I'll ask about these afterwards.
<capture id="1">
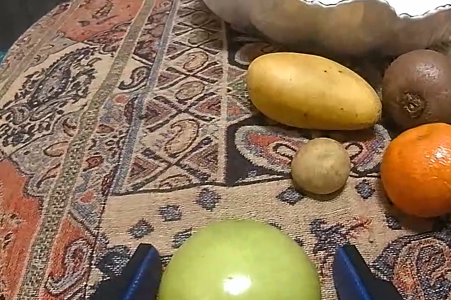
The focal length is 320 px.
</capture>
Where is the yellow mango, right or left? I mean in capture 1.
right
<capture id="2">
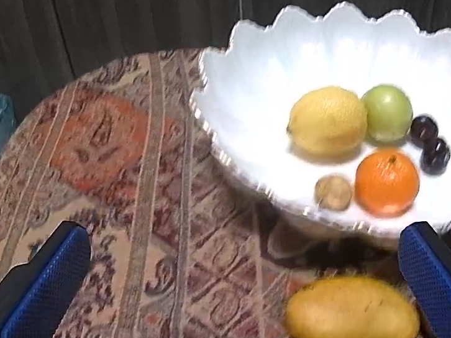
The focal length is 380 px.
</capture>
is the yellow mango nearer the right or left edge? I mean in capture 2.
right
